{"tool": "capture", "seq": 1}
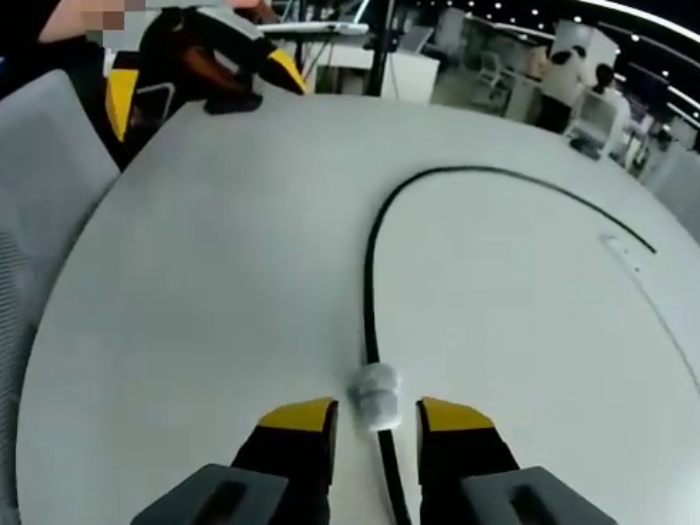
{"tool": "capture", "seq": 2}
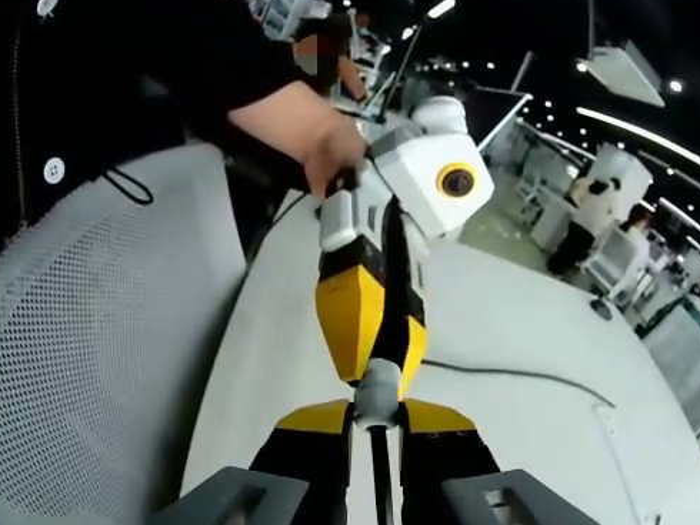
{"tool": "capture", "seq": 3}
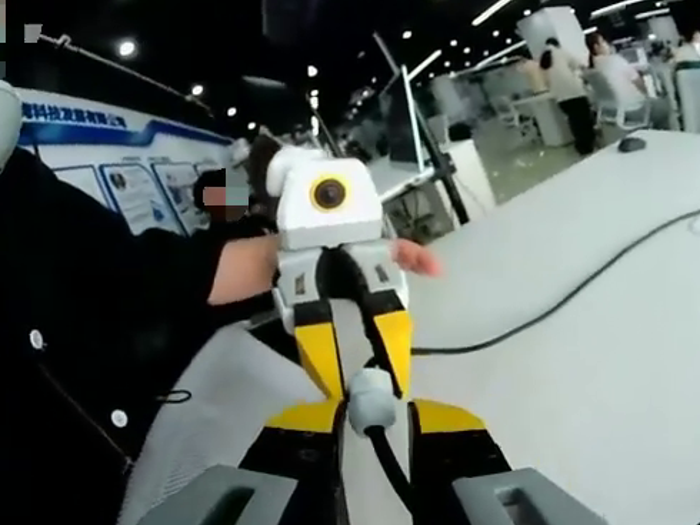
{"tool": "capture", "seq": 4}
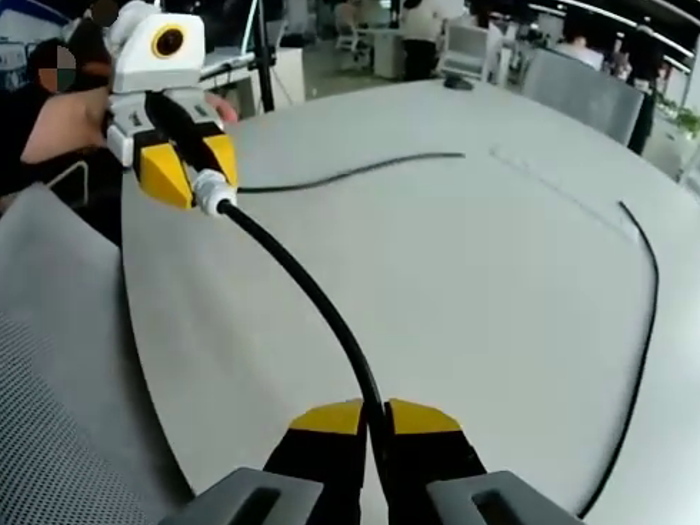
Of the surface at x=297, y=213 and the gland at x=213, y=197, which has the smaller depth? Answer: the gland at x=213, y=197
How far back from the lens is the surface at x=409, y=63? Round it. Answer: 293 cm
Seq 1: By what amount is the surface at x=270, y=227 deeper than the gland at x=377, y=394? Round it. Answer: 10 cm
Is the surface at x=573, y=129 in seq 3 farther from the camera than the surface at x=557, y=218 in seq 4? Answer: yes
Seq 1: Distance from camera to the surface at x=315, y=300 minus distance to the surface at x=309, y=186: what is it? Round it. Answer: -9 cm
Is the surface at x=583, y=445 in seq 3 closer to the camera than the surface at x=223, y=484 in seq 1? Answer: no
